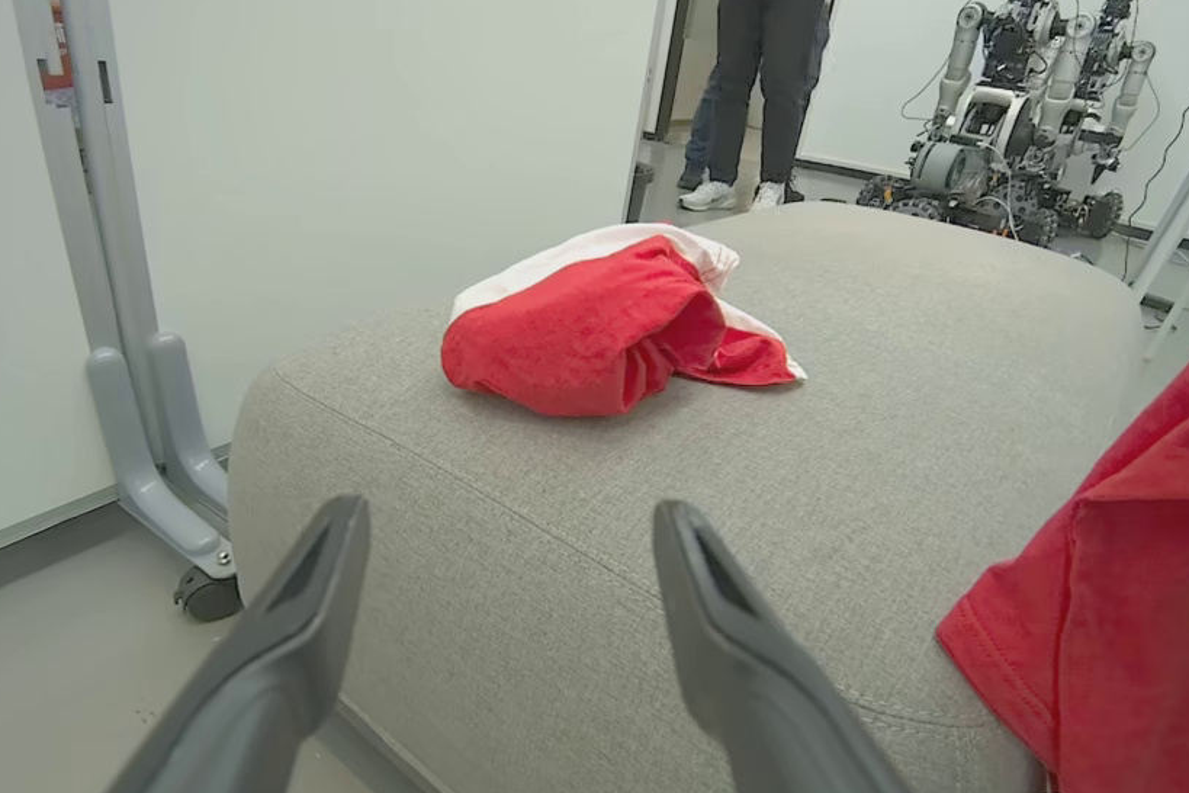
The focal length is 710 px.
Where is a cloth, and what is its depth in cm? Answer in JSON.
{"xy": [601, 318], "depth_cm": 37.6}
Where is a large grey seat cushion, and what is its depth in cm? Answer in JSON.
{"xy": [873, 478], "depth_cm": 38.7}
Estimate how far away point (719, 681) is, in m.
0.08
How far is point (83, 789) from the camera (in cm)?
56.8
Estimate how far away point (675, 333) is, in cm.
40.6
